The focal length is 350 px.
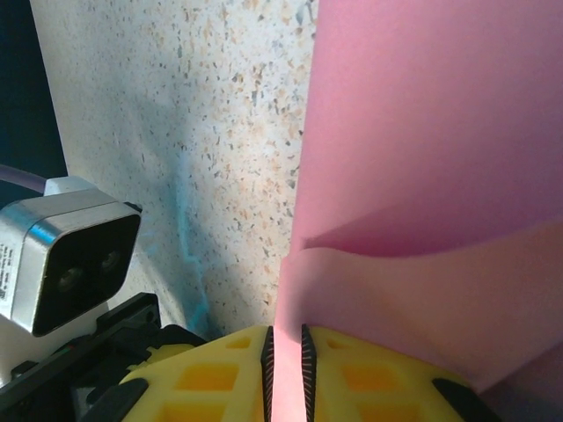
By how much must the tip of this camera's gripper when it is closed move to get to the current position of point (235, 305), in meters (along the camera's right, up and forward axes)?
(-0.022, -0.004, 0.054)

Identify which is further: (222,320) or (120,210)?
(222,320)

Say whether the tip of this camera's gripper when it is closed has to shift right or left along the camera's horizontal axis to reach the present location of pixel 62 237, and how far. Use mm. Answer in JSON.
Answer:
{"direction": "left", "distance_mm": 71}

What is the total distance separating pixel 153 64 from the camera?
6.27 inches

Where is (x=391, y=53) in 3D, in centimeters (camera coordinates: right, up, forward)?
(2.0, 2.9, 6.2)

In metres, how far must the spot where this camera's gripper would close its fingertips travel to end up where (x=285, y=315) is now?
0.009

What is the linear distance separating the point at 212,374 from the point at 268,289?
54 millimetres

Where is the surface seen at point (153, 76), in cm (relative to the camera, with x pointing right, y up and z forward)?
(-6.2, 6.6, 16.3)

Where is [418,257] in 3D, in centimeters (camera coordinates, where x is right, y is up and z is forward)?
(2.6, -0.8, 6.6)

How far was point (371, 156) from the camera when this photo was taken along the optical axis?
2.75 inches

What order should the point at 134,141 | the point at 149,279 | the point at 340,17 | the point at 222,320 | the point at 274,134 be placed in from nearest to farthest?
1. the point at 340,17
2. the point at 274,134
3. the point at 222,320
4. the point at 134,141
5. the point at 149,279

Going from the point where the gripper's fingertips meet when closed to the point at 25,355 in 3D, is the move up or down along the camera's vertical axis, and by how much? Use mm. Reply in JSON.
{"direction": "down", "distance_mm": 23}

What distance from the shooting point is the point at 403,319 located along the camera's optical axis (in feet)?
0.227

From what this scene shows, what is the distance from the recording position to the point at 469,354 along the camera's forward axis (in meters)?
0.061

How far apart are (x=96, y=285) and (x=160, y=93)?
9.0 centimetres

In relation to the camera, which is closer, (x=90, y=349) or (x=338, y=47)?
(x=338, y=47)

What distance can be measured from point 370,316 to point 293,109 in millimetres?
55

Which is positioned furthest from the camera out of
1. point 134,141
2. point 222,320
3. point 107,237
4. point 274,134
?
point 134,141

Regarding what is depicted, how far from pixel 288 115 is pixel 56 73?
0.429 meters

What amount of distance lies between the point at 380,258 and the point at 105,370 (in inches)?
4.77

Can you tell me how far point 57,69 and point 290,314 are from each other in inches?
17.08

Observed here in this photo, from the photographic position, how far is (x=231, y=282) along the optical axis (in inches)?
5.68

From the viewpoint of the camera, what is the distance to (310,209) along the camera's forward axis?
8.9 centimetres

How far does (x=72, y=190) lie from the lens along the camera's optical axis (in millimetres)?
133

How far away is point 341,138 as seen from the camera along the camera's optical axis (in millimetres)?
75

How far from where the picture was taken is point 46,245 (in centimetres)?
10.5

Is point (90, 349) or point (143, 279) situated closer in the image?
point (90, 349)
